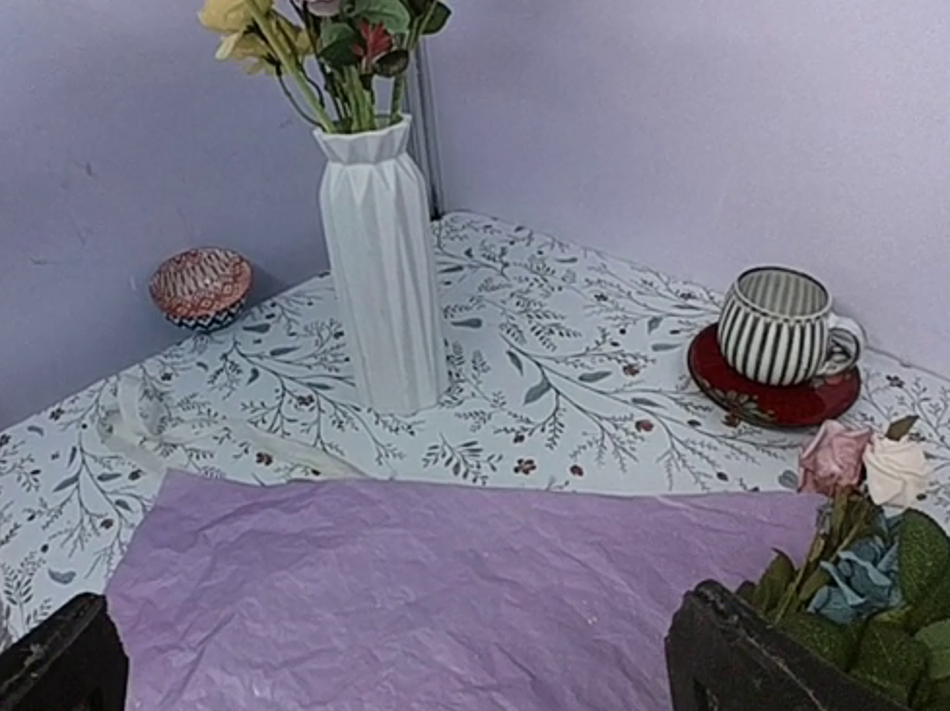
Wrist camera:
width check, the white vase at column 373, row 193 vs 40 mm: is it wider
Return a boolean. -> True
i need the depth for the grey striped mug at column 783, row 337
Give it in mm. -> 448 mm.
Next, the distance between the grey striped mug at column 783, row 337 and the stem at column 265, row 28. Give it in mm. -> 452 mm.
